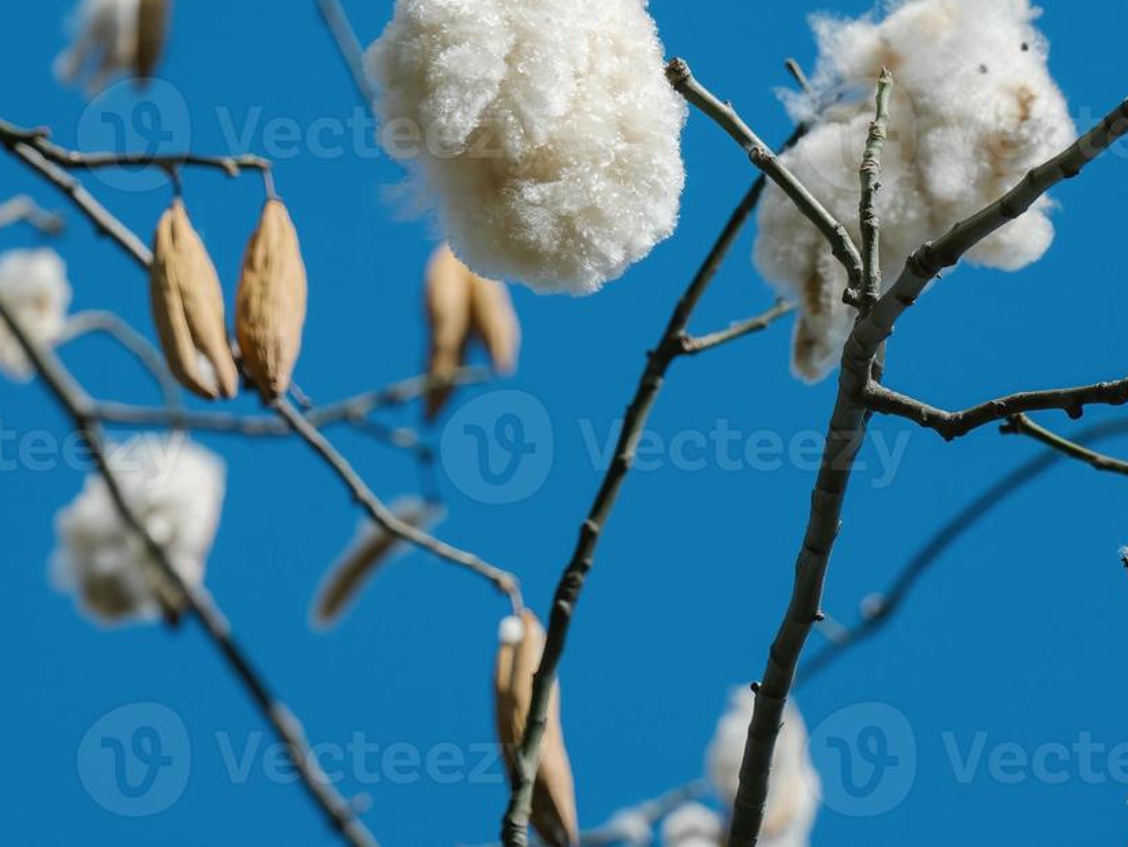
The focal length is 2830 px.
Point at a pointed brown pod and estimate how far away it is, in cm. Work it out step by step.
Pixel: (271, 303)
Edges: (266, 400), (275, 197)
Span in pixels = √((275 − 266)² + (400 − 197)²) = 203 px
True span ≈ 8.9 cm
Depth = focal length × true span ÷ span in pixels = 2830 × 8.9 ÷ 203 = 124.1 cm
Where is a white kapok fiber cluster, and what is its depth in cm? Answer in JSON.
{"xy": [929, 137], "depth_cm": 118.3}
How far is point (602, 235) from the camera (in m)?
1.07
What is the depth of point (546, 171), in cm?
107.1
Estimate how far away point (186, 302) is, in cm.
124.6
